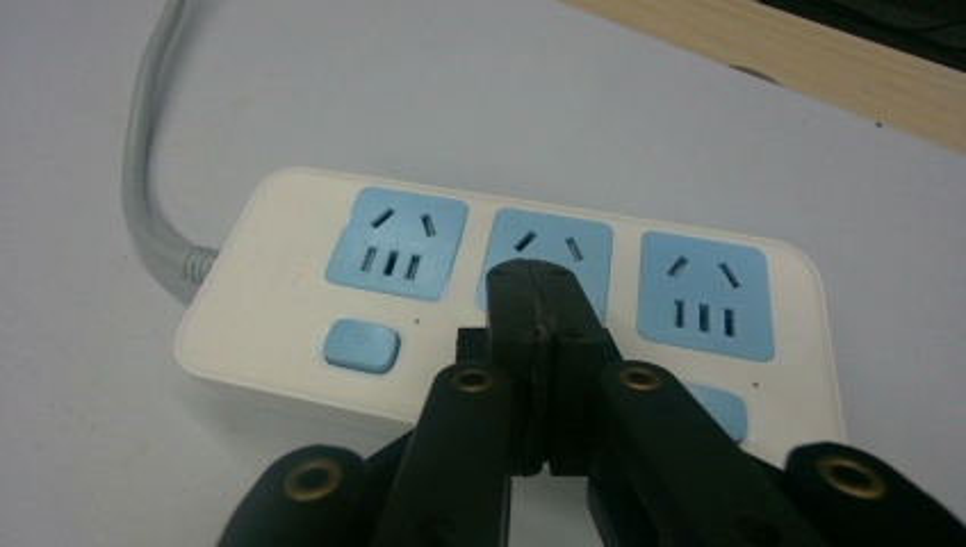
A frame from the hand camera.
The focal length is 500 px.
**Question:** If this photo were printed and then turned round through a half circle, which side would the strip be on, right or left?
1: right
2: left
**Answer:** 1

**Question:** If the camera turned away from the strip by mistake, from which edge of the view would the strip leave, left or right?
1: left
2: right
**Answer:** 1

